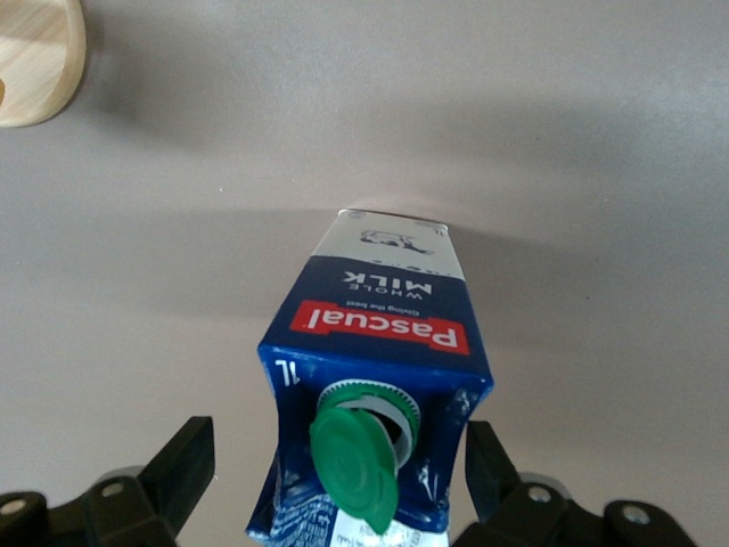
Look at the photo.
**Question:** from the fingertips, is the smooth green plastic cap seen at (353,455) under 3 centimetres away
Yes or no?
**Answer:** No.

